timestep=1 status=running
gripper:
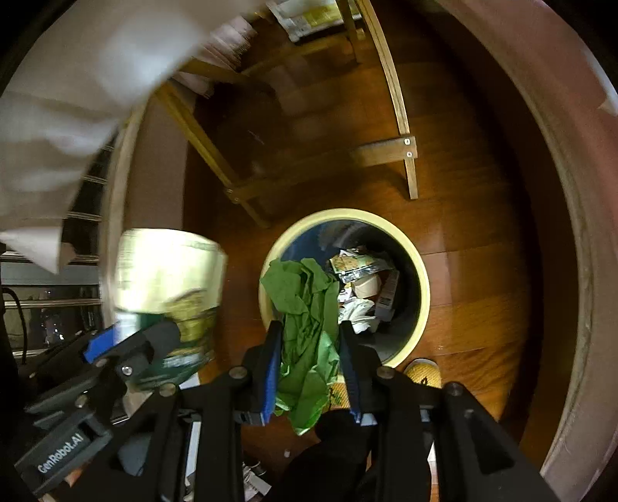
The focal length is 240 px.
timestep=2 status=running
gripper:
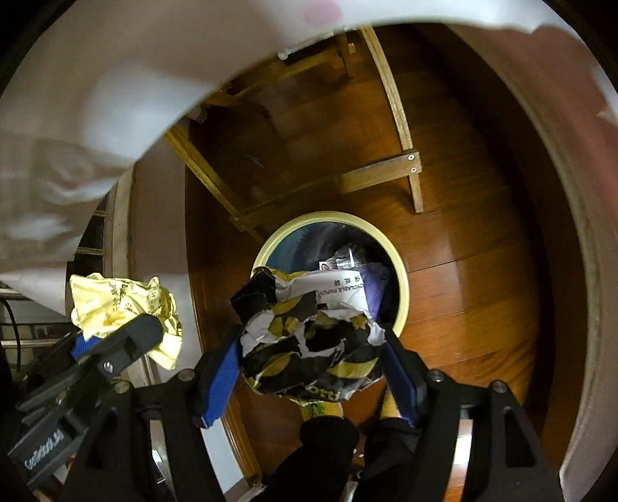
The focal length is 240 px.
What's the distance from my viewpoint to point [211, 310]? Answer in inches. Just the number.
28.5

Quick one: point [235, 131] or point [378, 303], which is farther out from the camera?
point [235, 131]

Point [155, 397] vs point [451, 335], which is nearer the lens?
point [155, 397]

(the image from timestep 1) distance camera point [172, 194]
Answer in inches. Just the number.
25.9

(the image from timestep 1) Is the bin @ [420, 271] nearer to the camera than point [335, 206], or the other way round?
bin @ [420, 271]

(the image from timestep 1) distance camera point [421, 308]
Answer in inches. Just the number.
10.6

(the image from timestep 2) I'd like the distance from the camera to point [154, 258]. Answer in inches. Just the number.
21.7

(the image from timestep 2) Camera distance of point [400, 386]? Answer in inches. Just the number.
3.1

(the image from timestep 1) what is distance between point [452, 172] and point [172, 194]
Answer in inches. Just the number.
32.2

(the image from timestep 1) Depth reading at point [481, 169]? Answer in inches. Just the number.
16.8

